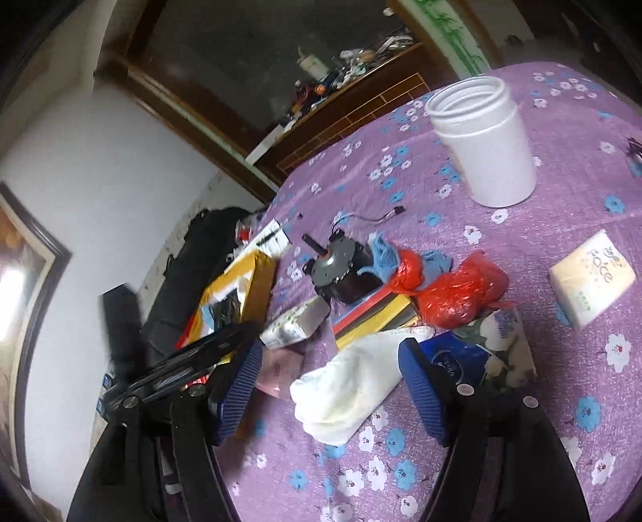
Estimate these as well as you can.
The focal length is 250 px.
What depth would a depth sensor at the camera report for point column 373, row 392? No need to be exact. 17cm.
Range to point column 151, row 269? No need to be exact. 132cm.
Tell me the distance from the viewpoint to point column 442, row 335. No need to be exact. 15cm.
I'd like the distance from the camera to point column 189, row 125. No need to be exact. 135cm.
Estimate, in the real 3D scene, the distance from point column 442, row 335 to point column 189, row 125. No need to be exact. 198cm.
